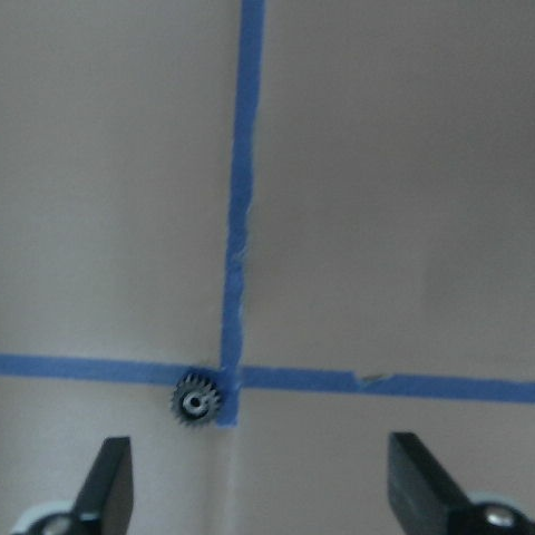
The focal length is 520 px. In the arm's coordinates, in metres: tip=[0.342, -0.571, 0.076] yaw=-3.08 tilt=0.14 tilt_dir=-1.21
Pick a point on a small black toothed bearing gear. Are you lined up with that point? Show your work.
Small black toothed bearing gear: pixel (196, 401)
Going straight down, the gripper lands at: (253, 397)
Error right in the image ~ -0.026 m
Error up in the image ~ -0.001 m
Image right, in the arm's axes = (cos(yaw), sin(yaw)) = (cos(-3.08), sin(-3.08)) = (-0.998, -0.062)
Image up, in the arm's axes = (-sin(yaw), cos(yaw)) = (0.062, -0.998)
Move = error right * image right + error up * image up = -0.026 * (-0.998, -0.062) + (-0.001) * (0.062, -0.998) = (0.026, 0.003) m
New position = tip + move = (0.342, -0.571) + (0.026, 0.003) = (0.368, -0.568) m
Distance to move = sqrt(0.026**2 + 0.003**2) = 0.026 m
Lined up (within 0.02 m)? 0.026 >= 0.02, so no
